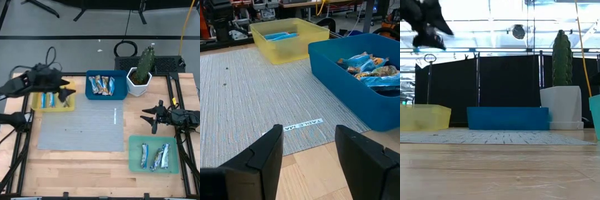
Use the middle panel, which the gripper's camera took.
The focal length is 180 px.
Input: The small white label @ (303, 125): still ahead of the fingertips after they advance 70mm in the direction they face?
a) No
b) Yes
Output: b
